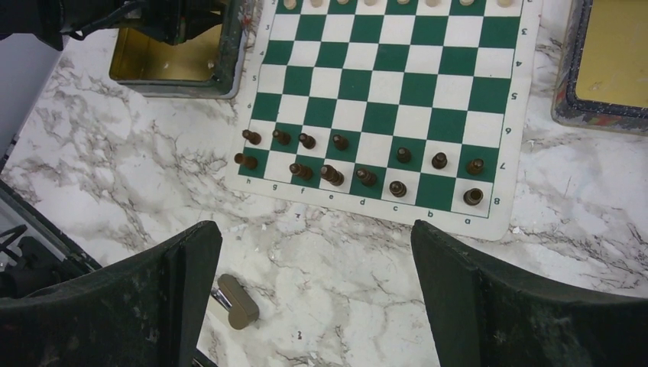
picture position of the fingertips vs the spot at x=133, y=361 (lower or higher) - higher
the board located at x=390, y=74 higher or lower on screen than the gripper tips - higher
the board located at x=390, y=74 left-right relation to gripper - right
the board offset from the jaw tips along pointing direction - 26.5 cm
